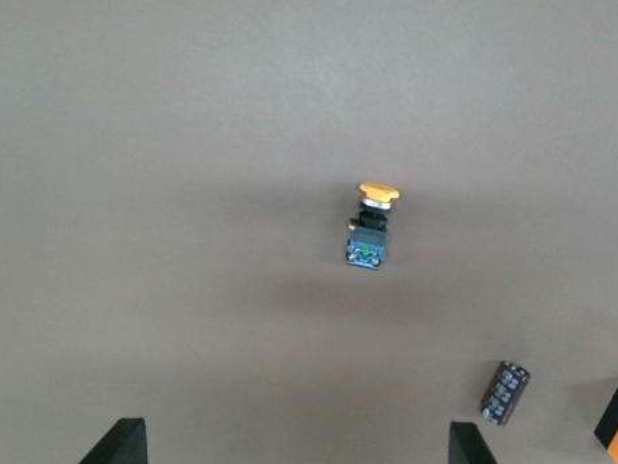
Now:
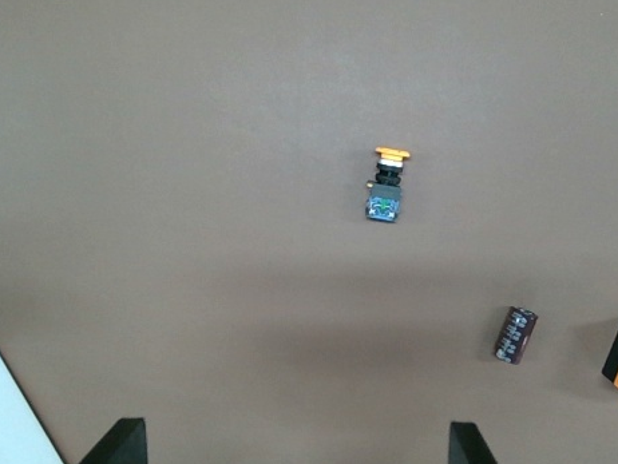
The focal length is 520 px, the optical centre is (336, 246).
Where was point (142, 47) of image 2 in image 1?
[89, 51]
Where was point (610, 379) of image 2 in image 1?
[603, 443]
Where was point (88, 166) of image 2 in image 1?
[29, 187]
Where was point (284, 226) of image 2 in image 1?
[253, 265]
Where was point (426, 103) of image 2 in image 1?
[420, 134]
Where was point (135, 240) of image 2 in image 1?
[84, 272]
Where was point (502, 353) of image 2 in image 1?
[488, 413]
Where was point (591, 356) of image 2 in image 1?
[585, 416]
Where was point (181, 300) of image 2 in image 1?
[136, 339]
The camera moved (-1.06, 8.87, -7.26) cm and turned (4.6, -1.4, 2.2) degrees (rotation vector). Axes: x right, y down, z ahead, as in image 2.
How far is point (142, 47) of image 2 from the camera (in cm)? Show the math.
In image 1: (89, 51)
Lens distortion: small
With the camera's turn undone = (89, 51) rotated by (-4.6, 1.4, -2.2) degrees = (104, 108)
Disparity in y = 108 - 47 = 61 px
Pixels from centre = 108 - 246 = -138 px
Depth = (focal length * move down - pixels from centre * move ahead) / disparity = (520 * 8.87 - (-138) * (-7.26)) / 61 = (4612.4 - 1001.88) / 61 = 3610.52 / 61 = 59.2 cm
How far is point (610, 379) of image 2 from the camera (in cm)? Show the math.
In image 1: (603, 443)
Lens distortion: small
With the camera's turn undone = (603, 443) rotated by (-4.6, 1.4, -2.2) degrees = (637, 484)
Disparity in y = 484 - 379 = 105 px
Pixels from centre = 484 - 246 = 238 px
Depth = (focal length * move down - pixels from centre * move ahead) / disparity = (520 * 8.87 - 238 * (-7.26)) / 105 = (4612.4 - (-1727.88)) / 105 = 6340.28 / 105 = 60.4 cm
